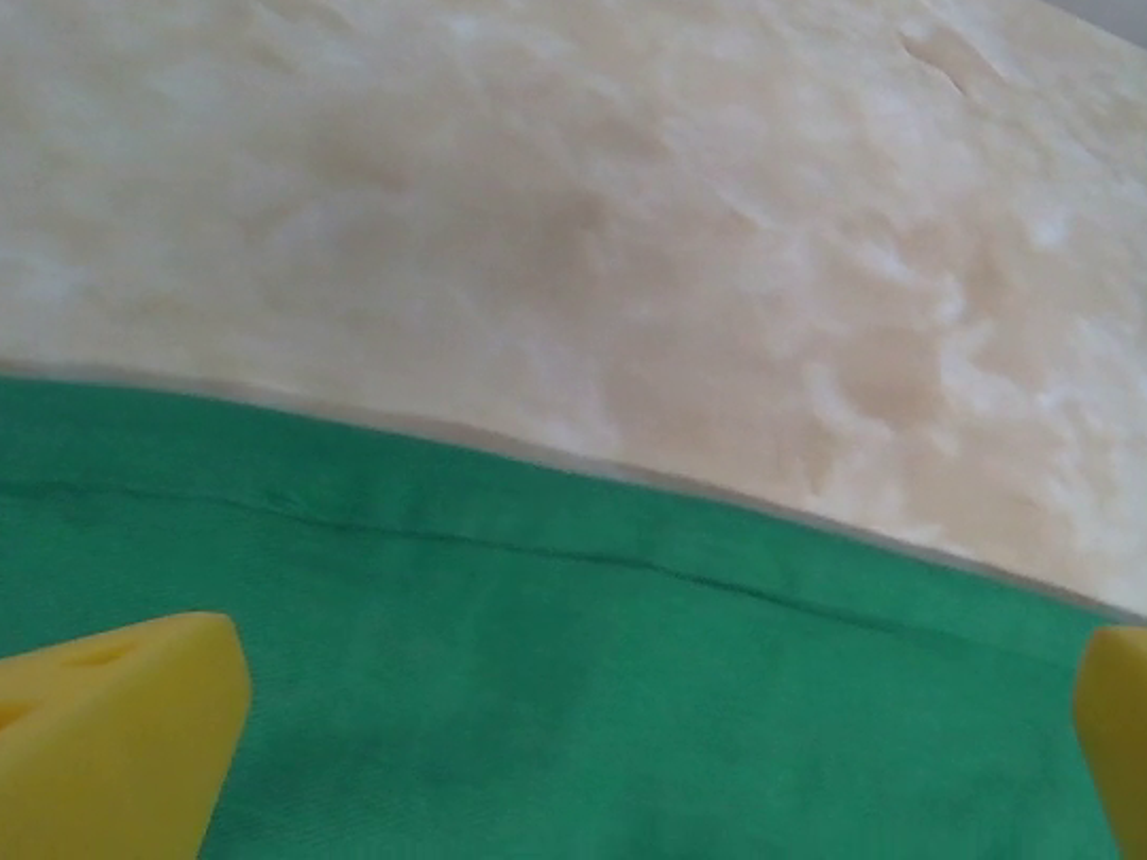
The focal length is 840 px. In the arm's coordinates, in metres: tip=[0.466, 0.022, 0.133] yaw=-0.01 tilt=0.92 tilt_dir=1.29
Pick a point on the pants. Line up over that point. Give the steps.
Pants: pixel (627, 669)
Going straight down, the gripper lands at: (492, 693)
Offset right in the picture ≈ 0.032 m
Offset up in the picture ≈ 0.006 m
Picture right, in the arm's axes = (cos(yaw), sin(yaw)) = (cos(-0.01), sin(-0.01)) = (1.000, -0.010)
Picture up, in the arm's axes = (-sin(yaw), cos(yaw)) = (0.010, 1.000)
Move = offset right × picture right + offset up × picture up = 0.032 × (1.000, -0.010) + 0.006 × (0.010, 1.000) = (0.032, 0.006) m
Target = tip + move = (0.466, 0.022) + (0.032, 0.006) = (0.498, 0.028) m
Distance to move = √(0.032² + 0.006²) = 0.033 m
Lined up before the move (within 0.02 m)? 0.033 ≥ 0.02, so no
